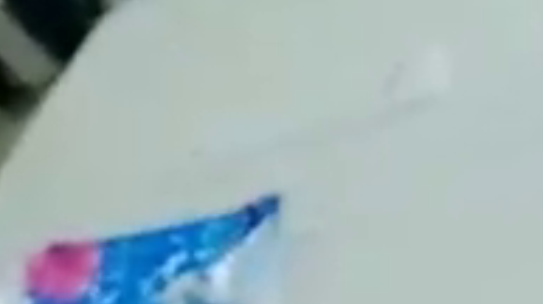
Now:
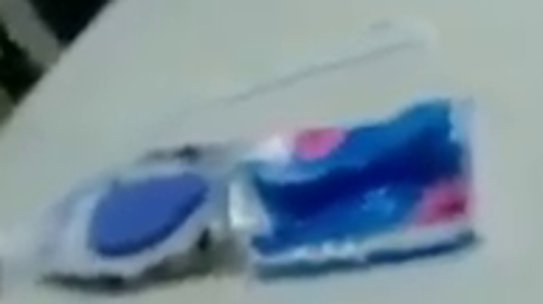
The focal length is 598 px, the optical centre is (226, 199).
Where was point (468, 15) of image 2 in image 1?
[478, 58]
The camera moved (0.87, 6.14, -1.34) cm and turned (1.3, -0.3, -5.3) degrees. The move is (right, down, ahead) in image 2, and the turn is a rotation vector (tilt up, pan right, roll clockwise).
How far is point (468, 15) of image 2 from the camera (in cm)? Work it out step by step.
Match in image 1: (478, 58)
Lens distortion: too large to triangulate
Depth ≈ 39.4 cm
